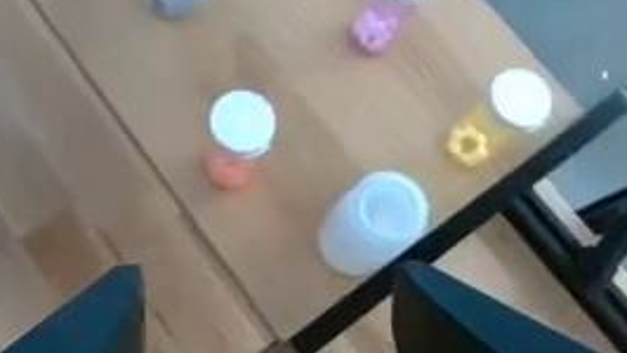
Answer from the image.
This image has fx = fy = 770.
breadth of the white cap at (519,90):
3 centimetres
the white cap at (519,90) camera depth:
32 centimetres
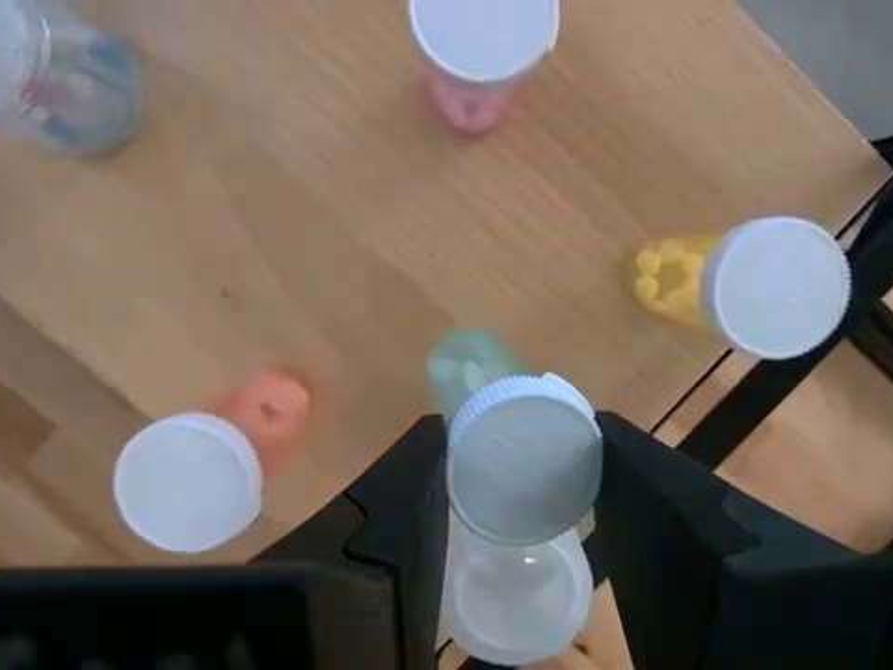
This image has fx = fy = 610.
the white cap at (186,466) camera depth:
11 centimetres
